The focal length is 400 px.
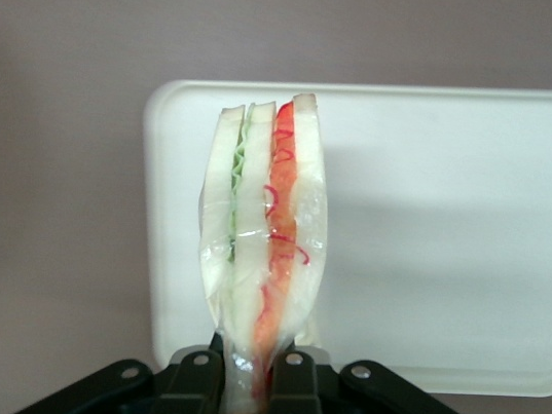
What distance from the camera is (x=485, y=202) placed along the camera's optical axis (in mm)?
329

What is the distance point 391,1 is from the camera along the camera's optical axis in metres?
0.305

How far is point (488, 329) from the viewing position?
0.350 meters

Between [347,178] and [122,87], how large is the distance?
0.661 ft

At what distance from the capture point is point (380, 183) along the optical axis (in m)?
0.332

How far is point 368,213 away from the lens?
337 millimetres

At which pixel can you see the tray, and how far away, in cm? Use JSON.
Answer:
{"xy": [451, 225], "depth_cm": 33.4}

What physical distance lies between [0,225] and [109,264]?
0.103 m

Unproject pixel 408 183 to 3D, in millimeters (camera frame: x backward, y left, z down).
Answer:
(-330, -111, -20)

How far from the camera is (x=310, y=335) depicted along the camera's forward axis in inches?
14.30

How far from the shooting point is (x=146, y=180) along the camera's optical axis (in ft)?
1.135

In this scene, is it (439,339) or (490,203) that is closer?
(490,203)

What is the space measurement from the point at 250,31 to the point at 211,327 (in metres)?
0.259

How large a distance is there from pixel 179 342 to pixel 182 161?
0.168 meters

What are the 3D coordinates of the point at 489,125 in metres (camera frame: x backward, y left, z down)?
(-0.316, -0.174, -0.066)

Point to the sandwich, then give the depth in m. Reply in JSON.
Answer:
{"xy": [264, 247], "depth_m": 0.142}

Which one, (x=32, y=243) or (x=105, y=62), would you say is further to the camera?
(x=32, y=243)

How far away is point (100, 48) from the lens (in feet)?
1.072

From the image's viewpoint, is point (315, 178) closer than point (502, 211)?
Yes
